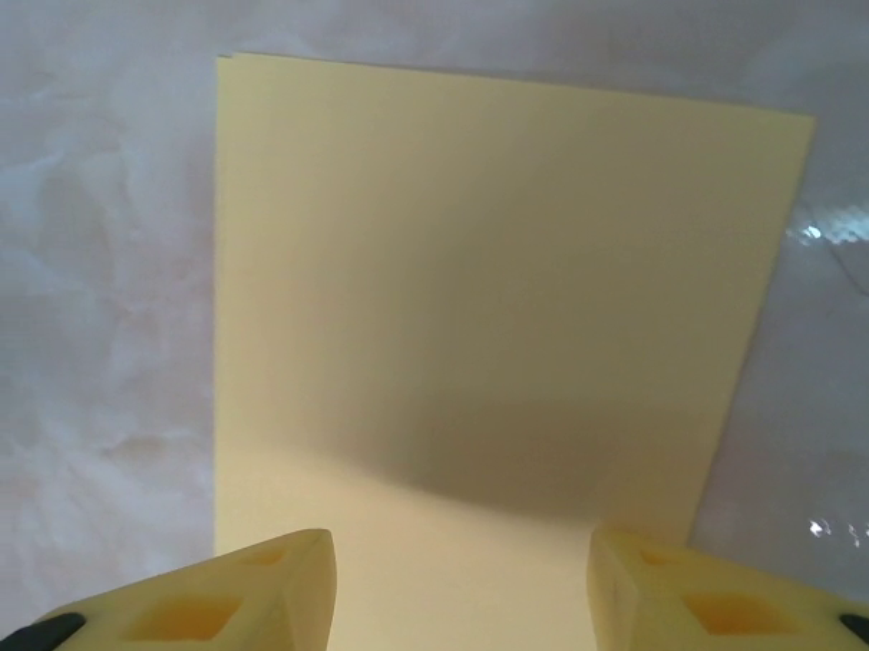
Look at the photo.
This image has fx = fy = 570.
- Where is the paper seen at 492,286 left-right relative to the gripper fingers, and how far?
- Approximately 0.005 m right.
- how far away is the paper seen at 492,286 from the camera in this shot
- It's about 0.091 m away.
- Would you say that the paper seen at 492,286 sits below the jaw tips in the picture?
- No.
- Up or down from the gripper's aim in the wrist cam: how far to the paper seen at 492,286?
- 0.041 m up relative to the gripper axis.
